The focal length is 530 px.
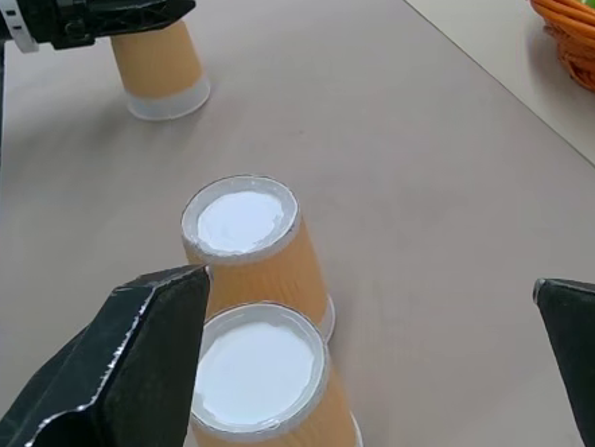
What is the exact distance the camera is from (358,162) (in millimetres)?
385

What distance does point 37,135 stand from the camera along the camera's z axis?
450mm

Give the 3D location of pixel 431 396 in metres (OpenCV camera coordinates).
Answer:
(0.065, 0.084, 0.251)

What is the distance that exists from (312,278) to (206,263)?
0.054 m

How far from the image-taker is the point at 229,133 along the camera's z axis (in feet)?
1.402

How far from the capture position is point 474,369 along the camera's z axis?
258 mm

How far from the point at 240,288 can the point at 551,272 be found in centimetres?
18.0

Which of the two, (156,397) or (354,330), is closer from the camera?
(156,397)

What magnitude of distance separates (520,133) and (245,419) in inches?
12.11

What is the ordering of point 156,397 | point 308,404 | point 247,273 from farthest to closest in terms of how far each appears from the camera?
1. point 247,273
2. point 308,404
3. point 156,397

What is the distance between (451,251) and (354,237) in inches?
2.36

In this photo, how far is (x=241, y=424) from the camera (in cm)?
17.2

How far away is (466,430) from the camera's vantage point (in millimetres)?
236

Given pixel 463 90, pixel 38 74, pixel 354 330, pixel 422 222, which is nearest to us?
pixel 354 330

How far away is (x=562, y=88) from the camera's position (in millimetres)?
416

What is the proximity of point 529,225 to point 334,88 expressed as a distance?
8.27 inches

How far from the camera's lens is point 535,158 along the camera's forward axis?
36.3cm

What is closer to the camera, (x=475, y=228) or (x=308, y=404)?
(x=308, y=404)

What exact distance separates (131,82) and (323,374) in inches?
13.15

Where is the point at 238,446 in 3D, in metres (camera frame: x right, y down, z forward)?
(-0.020, 0.075, 0.176)

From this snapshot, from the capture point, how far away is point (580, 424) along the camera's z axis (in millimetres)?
85

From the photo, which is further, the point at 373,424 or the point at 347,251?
the point at 347,251

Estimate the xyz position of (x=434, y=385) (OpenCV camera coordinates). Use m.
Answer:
(0.068, 0.080, 0.254)
